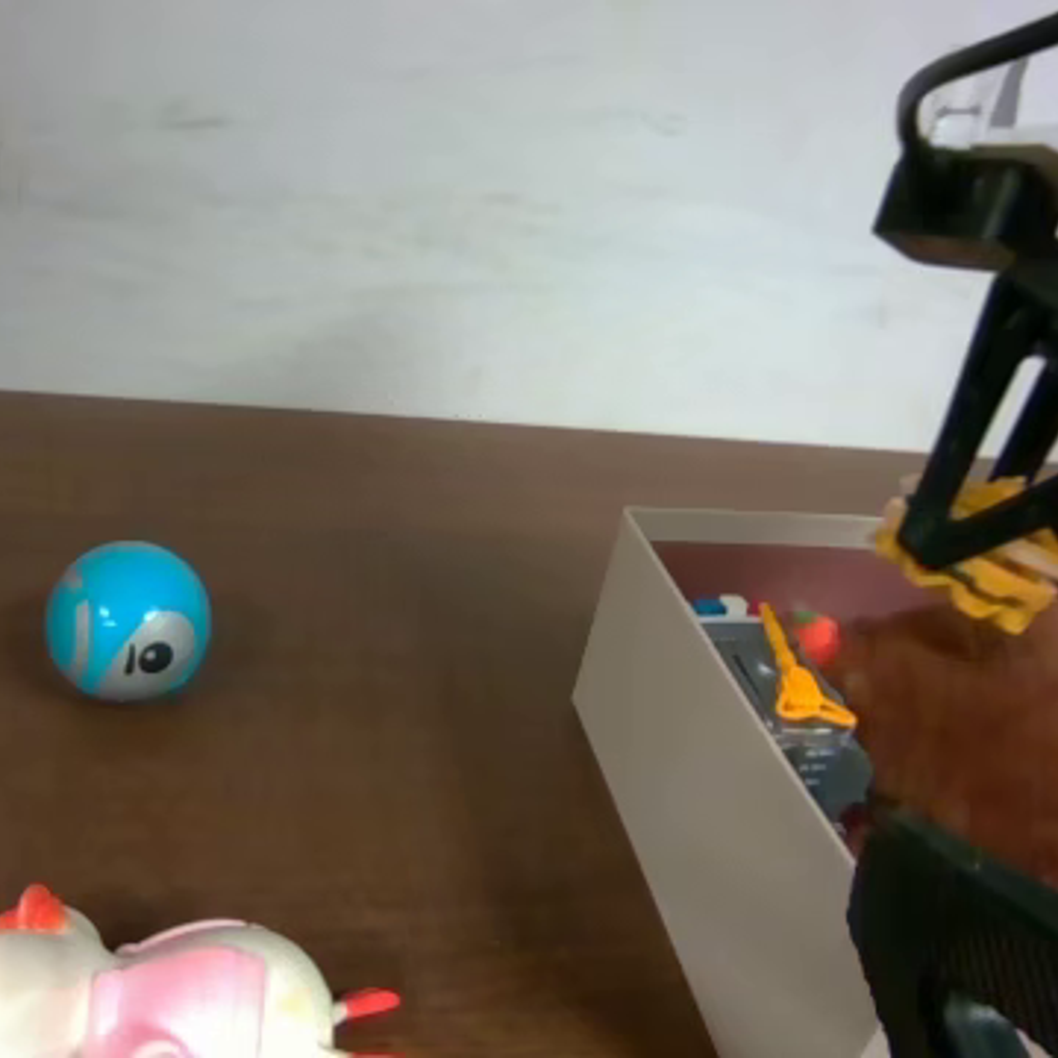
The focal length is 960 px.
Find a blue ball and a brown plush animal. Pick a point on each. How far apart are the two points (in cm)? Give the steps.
Blue ball: pixel (127, 606), depth ≈ 33.2 cm
Brown plush animal: pixel (1009, 724), depth ≈ 31.4 cm
Difference across the image ≈ 30.0 cm
Depth difference = 33.2 − 31.4 = 1.8 cm
Distance = √(difference across the image² + depth difference²) = √(30.0² + 1.8²) = 30.1 cm
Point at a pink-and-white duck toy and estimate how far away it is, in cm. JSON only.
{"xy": [207, 994], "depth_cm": 21.0}
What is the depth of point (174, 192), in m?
0.54
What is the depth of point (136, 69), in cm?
51.0
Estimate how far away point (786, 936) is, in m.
0.23
